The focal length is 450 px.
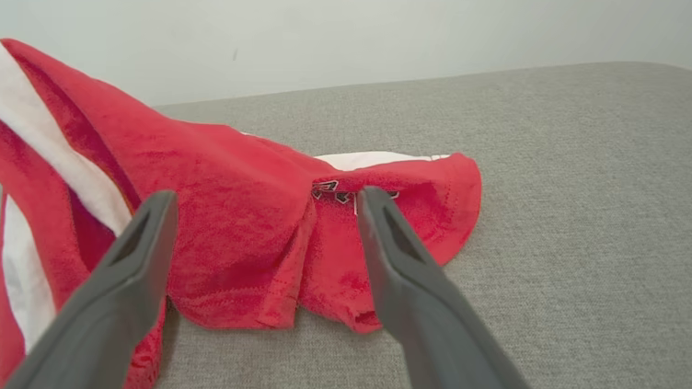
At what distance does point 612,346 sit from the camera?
8.06 inches

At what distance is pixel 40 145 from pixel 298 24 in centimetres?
51.0

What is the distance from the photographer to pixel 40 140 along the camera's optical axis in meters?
0.152

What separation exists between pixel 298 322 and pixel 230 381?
4.1 centimetres

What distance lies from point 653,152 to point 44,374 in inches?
14.49

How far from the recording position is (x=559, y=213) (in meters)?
0.272

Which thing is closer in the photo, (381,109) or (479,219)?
(479,219)

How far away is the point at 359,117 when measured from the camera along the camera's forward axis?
397mm

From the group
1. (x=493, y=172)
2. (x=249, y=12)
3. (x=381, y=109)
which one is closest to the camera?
(x=493, y=172)

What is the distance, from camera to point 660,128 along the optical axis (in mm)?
357

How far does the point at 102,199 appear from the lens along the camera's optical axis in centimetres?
16.3

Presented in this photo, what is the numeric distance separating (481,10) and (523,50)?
0.083 metres

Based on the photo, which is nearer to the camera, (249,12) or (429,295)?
(429,295)

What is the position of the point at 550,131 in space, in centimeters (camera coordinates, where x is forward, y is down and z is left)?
(35.3, -4.6, -14.9)

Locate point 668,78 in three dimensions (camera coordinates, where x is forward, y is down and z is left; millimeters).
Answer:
(459, -110, -302)

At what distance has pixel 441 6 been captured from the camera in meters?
0.612

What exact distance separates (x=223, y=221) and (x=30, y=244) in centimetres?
7.2

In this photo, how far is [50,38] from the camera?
594 millimetres

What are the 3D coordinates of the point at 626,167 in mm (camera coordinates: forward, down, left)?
(309, -17, -177)

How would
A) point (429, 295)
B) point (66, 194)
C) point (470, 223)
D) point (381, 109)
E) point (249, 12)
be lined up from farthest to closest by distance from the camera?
point (249, 12) > point (381, 109) > point (470, 223) > point (66, 194) > point (429, 295)

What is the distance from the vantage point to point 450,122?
14.72 inches

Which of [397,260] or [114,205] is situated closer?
[397,260]

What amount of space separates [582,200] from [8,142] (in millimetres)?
294
